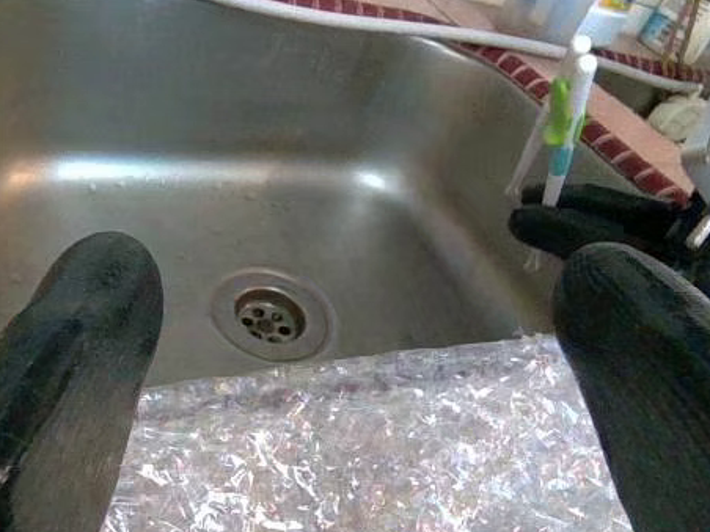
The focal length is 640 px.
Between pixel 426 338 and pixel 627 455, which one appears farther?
pixel 426 338

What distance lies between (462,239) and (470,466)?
0.396 meters

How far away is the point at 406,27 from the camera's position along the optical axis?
0.479 meters

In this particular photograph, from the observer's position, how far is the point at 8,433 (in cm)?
5.8

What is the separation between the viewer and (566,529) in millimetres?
147

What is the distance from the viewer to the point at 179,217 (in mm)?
460

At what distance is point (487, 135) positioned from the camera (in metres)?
0.514

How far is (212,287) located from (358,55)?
212 mm

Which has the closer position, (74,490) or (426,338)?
(74,490)

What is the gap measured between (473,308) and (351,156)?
0.169 metres

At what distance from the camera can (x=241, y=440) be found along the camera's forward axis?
13.5 cm

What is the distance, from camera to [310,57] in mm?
469

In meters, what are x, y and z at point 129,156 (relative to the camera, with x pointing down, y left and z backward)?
(-0.081, 0.167, -0.454)

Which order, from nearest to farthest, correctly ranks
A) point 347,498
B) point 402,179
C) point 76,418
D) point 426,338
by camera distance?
point 76,418 → point 347,498 → point 426,338 → point 402,179

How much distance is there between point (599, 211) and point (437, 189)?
0.916ft

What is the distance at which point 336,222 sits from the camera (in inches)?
20.94

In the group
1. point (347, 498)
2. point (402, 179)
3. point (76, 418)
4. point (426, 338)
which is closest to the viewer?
point (76, 418)

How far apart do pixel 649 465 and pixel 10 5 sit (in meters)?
0.386

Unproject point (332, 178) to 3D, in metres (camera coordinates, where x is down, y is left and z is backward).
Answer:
(-0.077, 0.021, -0.552)

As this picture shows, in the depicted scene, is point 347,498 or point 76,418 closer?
point 76,418

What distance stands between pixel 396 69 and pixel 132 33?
20.8 centimetres

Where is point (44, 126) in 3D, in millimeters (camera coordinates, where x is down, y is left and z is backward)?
(-92, 205, -400)

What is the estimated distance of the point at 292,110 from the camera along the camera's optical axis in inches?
19.55
